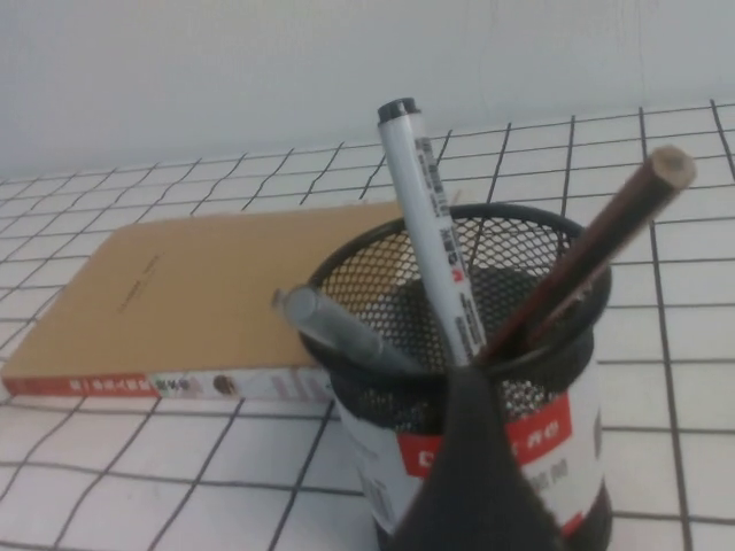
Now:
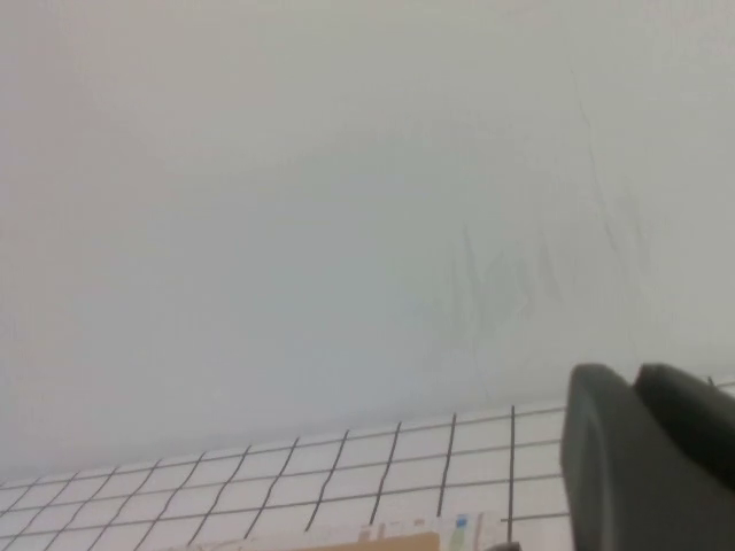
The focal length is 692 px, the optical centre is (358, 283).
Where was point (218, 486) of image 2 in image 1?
[214, 181]
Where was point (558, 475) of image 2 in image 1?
[542, 173]
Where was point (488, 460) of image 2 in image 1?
[476, 163]
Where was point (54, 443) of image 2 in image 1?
[55, 141]
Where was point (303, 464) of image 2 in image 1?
[297, 166]
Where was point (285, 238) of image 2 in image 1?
out of view
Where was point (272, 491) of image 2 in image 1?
[264, 185]
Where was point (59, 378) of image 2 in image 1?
[56, 70]
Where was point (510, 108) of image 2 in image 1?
out of view
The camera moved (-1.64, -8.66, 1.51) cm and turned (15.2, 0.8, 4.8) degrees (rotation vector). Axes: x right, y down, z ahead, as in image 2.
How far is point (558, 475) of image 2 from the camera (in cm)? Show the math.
In image 1: (542, 173)
Lens distortion: small
Without the rotation = (542, 173) rotated by (-15.2, -0.8, -4.8) degrees = (528, 343)
Shift in y = 343 − 475 = -132 px
Pixels from centre = 343 − 283 = 60 px
Depth = (focal length × move down − pixels from centre × move ahead) ÷ shift = (692 × (-8.66) − 60 × 1.51) ÷ (-132) = (-5992.72 − 90.6) ÷ (-132) = -6083.32 ÷ (-132) = 46.1 cm
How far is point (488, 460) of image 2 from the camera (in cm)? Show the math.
In image 1: (476, 163)
Lens distortion: small
Without the rotation = (476, 163) rotated by (-15.2, -0.8, -4.8) degrees = (462, 339)
Shift in y = 339 − 460 = -121 px
Pixels from centre = 339 − 283 = 56 px
Depth = (focal length × move down − pixels from centre × move ahead) ÷ shift = (692 × (-8.66) − 56 × 1.51) ÷ (-121) = (-5992.72 − 84.56) ÷ (-121) = -6077.28 ÷ (-121) = 50.2 cm
